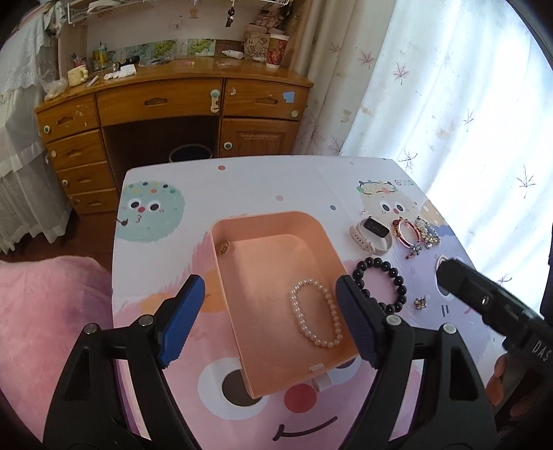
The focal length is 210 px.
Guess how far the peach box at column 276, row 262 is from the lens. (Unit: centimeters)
Close to 25.5 cm.
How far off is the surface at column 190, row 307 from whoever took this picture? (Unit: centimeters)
I'd say 9.1 cm.
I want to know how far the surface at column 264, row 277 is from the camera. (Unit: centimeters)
Somewhere near 24.0 cm.
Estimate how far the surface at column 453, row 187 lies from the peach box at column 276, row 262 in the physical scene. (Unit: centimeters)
47.9 cm
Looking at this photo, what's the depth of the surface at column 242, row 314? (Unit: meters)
Estimated at 0.204 m.
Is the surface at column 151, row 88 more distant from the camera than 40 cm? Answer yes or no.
yes
